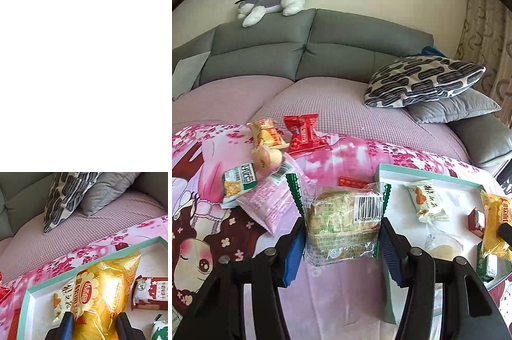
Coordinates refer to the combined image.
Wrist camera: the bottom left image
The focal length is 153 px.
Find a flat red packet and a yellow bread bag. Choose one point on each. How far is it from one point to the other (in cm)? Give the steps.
Flat red packet: pixel (12, 330), depth: about 26.4 cm
Yellow bread bag: pixel (105, 307), depth: about 11.4 cm
Difference across the image: about 19.3 cm
Depth difference = 26.4 - 11.4 = 15.0 cm
Distance = sqrt(difference across the image^2 + depth difference^2) = sqrt(19.3^2 + 15.0^2) = 24.4 cm
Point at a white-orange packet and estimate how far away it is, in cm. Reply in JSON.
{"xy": [62, 299], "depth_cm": 25.5}
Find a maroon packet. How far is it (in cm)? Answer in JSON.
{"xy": [159, 295], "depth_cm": 18.6}
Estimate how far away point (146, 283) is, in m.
0.205
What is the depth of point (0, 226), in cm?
86.6
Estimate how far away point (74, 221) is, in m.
0.480
